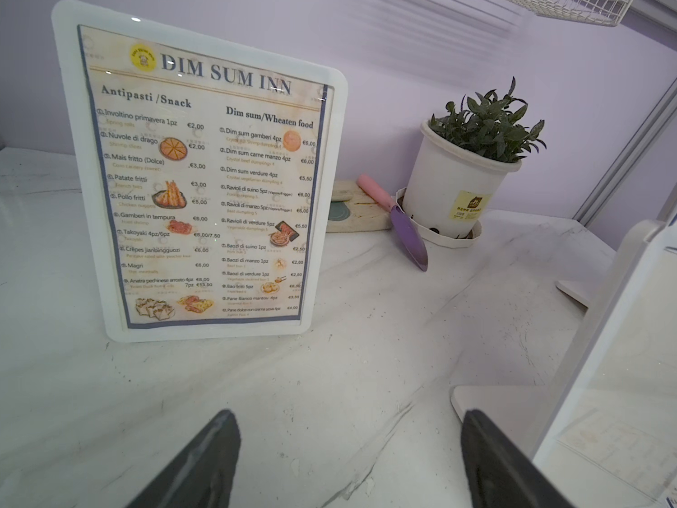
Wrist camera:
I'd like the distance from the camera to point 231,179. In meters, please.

about 0.226 meters

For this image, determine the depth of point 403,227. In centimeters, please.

about 44.4 centimeters

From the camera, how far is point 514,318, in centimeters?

about 40.1 centimeters

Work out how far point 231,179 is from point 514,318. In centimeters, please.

about 38.6 centimeters

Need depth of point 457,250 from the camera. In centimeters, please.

about 50.1 centimeters

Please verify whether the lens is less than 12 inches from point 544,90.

no

